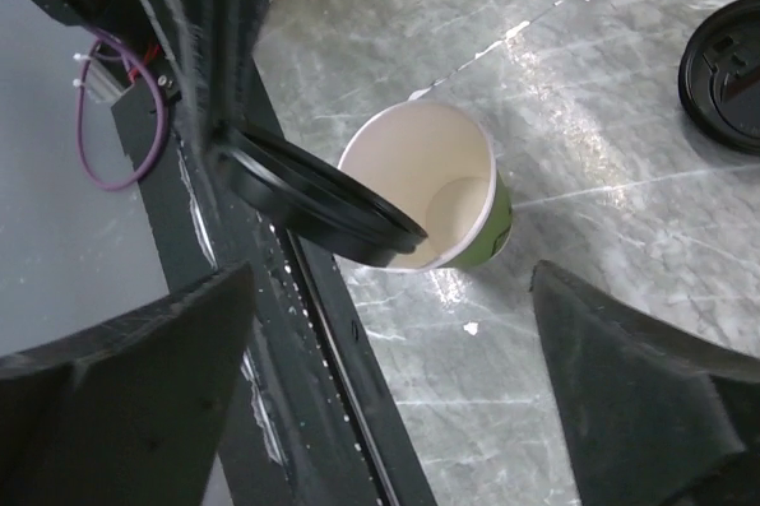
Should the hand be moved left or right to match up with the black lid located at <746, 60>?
Right
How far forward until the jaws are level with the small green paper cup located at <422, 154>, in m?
0.140 metres
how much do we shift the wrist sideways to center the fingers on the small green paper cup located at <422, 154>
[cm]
1.1 centimetres to the right
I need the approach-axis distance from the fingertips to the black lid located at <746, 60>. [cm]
17.0 centimetres
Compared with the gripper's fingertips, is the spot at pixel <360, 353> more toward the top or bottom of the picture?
Bottom
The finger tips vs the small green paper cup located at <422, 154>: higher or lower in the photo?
Lower
